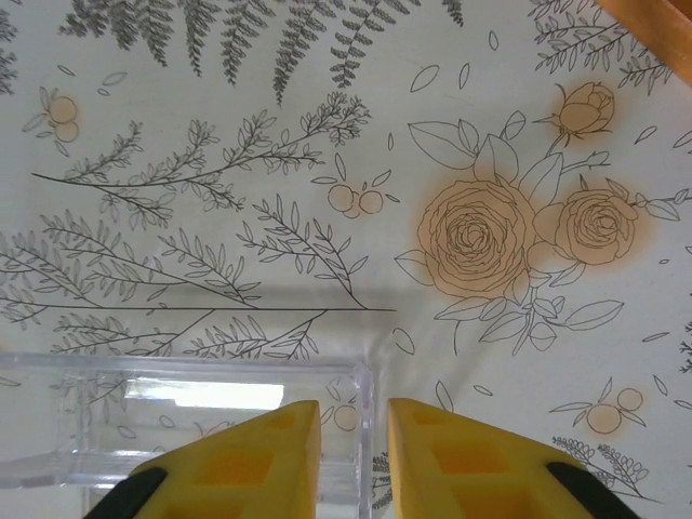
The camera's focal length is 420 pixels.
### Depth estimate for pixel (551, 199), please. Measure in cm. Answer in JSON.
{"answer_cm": 14.4}

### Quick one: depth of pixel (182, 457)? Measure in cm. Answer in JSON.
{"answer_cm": 6.7}

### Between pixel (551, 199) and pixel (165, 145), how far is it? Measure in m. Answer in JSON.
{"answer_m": 0.136}

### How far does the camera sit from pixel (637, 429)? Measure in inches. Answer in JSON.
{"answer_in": 5.7}

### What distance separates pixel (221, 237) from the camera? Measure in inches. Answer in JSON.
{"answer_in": 5.9}

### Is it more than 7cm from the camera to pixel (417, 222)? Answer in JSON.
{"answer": true}

